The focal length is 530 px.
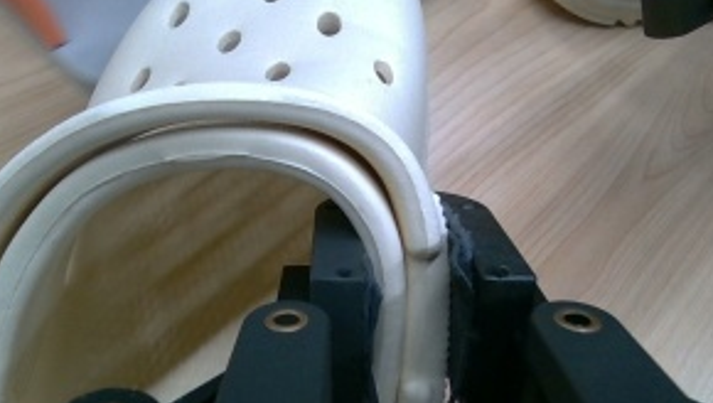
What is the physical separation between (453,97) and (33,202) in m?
0.22

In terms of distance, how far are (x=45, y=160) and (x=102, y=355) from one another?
0.08m

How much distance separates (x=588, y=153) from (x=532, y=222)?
58mm

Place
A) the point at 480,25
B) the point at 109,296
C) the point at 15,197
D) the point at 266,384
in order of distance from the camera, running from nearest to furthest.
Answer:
the point at 266,384 < the point at 15,197 < the point at 109,296 < the point at 480,25

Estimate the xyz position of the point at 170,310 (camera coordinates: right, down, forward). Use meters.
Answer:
(-0.057, 0.034, 0.160)

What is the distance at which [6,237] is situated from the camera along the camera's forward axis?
8.3 cm

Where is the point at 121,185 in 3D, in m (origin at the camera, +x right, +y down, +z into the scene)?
(-0.038, -0.003, 0.086)

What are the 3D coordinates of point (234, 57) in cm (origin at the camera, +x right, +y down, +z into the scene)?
(-2.5, -2.9, 11.0)

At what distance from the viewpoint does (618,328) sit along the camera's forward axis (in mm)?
72

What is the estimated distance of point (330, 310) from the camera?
0.256ft

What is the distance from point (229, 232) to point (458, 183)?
115 mm

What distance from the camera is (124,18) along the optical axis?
0.23 metres

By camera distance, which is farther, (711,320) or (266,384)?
(711,320)

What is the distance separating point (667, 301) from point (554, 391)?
0.21m

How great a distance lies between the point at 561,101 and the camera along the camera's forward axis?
0.29 metres

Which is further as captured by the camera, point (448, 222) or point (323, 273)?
point (448, 222)

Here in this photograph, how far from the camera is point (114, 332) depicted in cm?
14.4

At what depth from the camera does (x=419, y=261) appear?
8.8 cm

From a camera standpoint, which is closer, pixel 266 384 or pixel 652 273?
pixel 266 384

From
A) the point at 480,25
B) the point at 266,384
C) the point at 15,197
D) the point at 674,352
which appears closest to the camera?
the point at 266,384

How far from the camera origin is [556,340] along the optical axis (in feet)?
0.23

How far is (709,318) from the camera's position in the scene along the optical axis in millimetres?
245

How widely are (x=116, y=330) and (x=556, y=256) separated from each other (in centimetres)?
18.3
